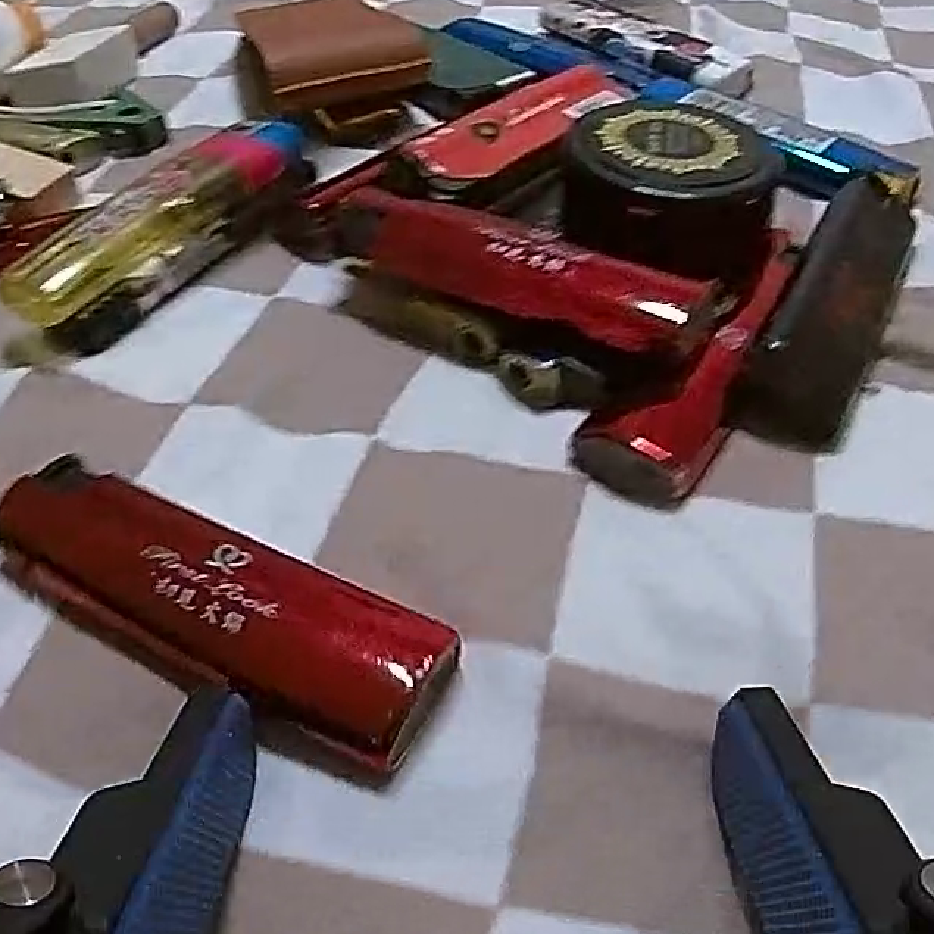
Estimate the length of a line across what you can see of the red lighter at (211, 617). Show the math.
True size ≈ 2.4 cm
Edge pixels: (178, 683), (252, 538)
Apparent size = √((252 - 178)² + (683 - 538)²) = 163 px
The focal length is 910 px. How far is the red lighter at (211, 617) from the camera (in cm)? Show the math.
Distance from the camera = focal length · true size / apparent size = 910 · 2.4 / 163 = 13.4 cm
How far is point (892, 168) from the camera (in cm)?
20.9
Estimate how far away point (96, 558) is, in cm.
12.9
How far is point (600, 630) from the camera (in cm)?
13.1
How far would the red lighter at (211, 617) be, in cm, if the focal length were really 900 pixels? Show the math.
Distance from the camera = focal length · true size / apparent size = 900 · 2.4 / 163 = 13.3 cm
